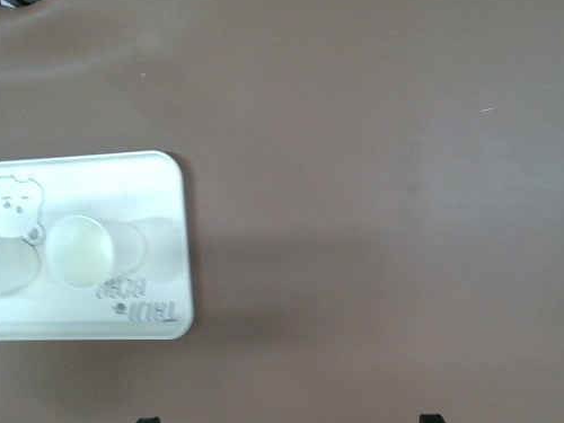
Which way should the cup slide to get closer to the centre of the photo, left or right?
Right.
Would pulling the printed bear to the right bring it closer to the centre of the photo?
Yes.
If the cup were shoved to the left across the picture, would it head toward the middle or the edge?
The edge.
